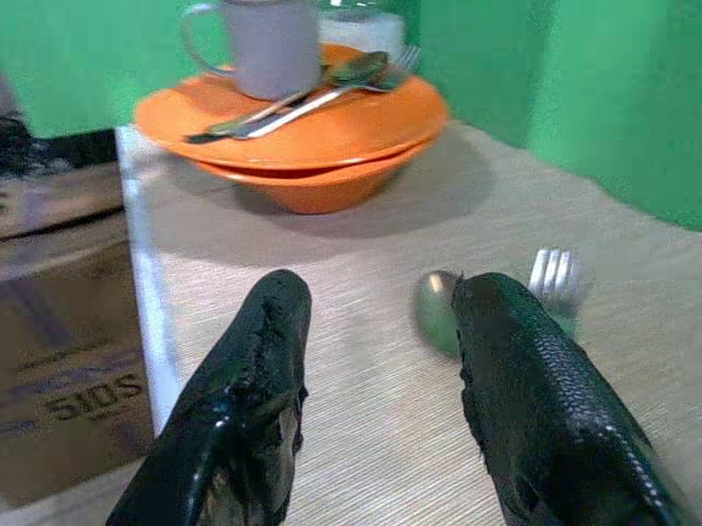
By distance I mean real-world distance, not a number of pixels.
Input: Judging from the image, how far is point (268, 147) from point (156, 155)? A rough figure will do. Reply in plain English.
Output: Roughly 186 millimeters.
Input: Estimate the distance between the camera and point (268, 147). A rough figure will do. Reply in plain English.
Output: The camera is 299 millimeters from point (268, 147).
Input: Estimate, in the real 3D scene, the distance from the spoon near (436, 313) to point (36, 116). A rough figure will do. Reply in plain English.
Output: Roughly 497 millimeters in a straight line.
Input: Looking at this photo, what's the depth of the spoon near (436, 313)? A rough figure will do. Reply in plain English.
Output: Roughly 234 millimeters.
